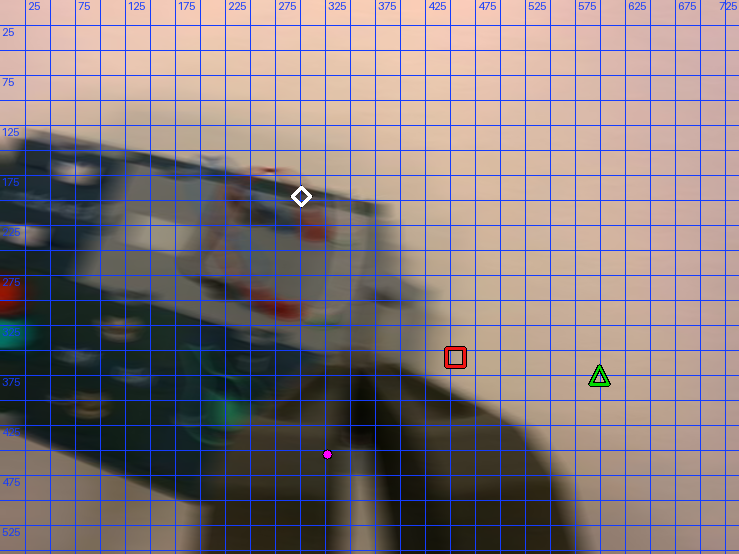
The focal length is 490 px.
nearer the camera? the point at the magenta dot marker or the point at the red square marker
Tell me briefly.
The closer one is the point at the magenta dot marker.

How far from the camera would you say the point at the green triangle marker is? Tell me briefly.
Somewhere near 38.4 cm.

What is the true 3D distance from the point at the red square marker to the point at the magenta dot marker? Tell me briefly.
Just about 32.8 cm.

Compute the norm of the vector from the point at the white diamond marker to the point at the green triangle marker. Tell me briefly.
I get 25.9 cm.

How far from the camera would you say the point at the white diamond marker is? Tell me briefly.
The depth is 34.7 cm.

